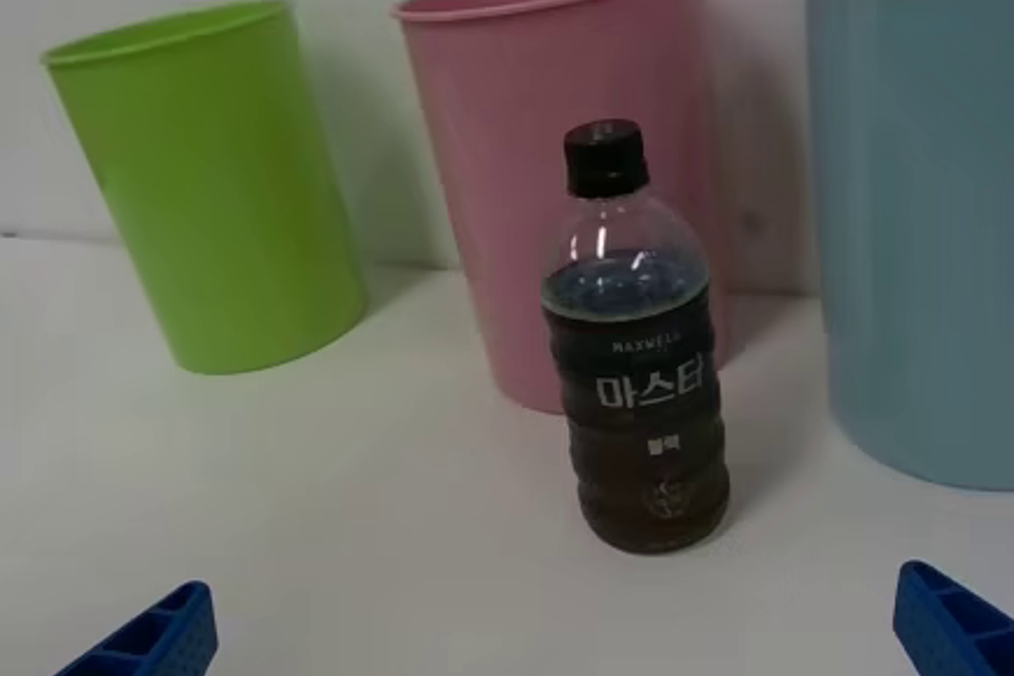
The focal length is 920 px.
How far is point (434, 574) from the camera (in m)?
0.416
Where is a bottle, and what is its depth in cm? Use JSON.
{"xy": [632, 343], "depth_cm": 34.8}
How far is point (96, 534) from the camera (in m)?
0.486
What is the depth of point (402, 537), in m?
0.442
